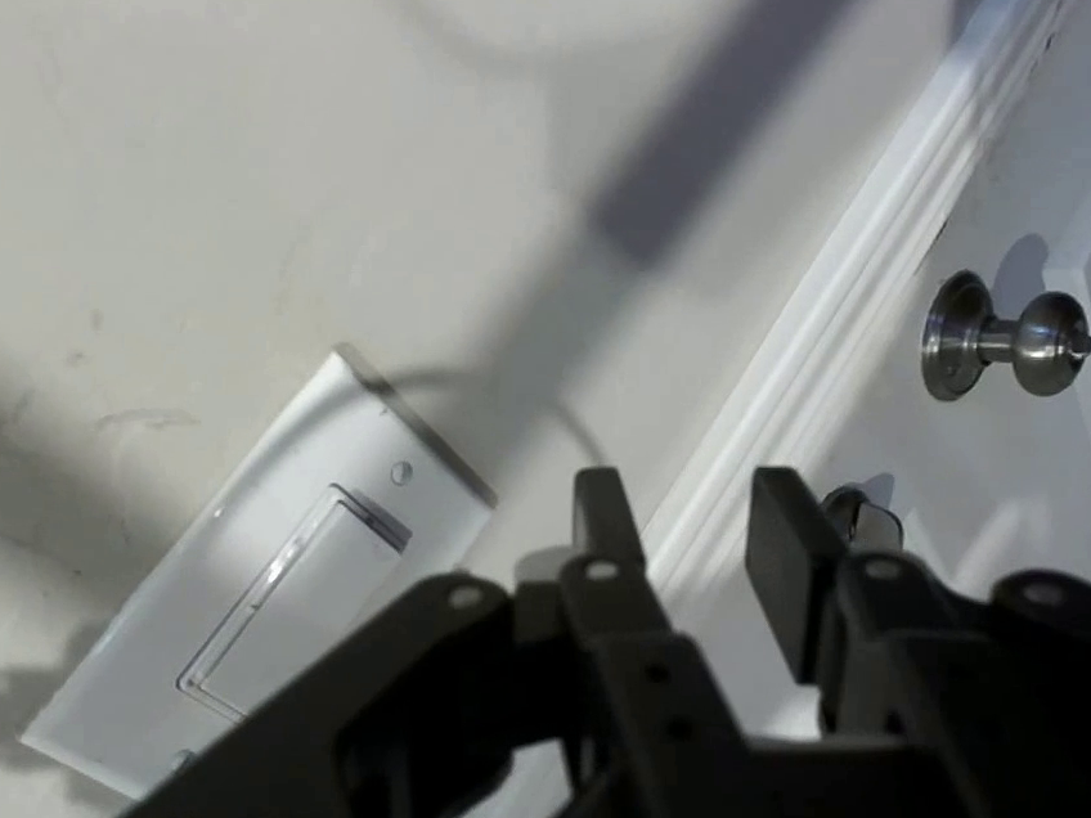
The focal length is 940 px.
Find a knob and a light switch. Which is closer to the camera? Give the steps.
Knob: pixel (1051, 344), depth ≈ 48.0 cm
Light switch: pixel (297, 581), depth ≈ 26.5 cm
Compare the depths: 26.5 < 48.0
Closer: light switch
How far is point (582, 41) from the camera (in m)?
0.300
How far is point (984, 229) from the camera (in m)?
0.517
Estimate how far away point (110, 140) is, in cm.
21.8
